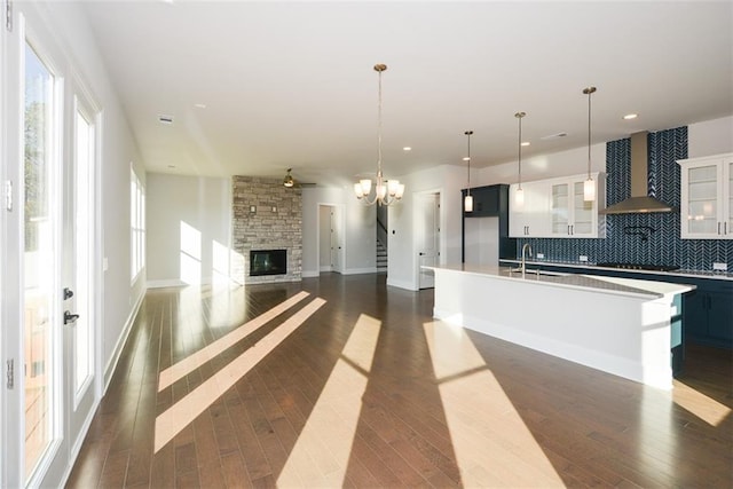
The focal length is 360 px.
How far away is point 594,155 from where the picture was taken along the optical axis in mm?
6117

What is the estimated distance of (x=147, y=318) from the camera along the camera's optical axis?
583cm

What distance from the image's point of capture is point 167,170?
338 inches

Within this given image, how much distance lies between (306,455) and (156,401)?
1556 mm

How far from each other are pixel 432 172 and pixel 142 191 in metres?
6.25

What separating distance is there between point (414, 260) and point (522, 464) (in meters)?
6.48

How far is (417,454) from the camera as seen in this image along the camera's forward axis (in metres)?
2.28

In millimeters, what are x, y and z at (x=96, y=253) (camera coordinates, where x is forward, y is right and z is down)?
(2936, -2200, 75)

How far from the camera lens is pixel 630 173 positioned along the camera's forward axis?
5.61 metres

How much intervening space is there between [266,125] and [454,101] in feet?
8.45

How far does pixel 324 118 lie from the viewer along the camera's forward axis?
187 inches

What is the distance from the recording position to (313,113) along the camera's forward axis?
4.56 m

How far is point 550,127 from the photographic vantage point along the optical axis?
5137mm

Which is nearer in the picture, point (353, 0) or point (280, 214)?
point (353, 0)

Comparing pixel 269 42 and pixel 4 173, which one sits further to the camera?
pixel 269 42

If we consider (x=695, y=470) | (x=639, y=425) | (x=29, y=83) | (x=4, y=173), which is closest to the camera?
(x=4, y=173)

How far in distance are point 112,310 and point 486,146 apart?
5.76 meters

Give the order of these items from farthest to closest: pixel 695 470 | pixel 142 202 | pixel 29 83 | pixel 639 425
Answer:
1. pixel 142 202
2. pixel 639 425
3. pixel 695 470
4. pixel 29 83

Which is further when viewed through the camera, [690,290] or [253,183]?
[253,183]

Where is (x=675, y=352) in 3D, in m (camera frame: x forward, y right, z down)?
(3.41, 2.93, 1.02)

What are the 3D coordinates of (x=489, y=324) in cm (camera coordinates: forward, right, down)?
(491, 168, 109)

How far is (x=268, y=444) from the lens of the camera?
2.39m

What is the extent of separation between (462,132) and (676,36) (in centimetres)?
272
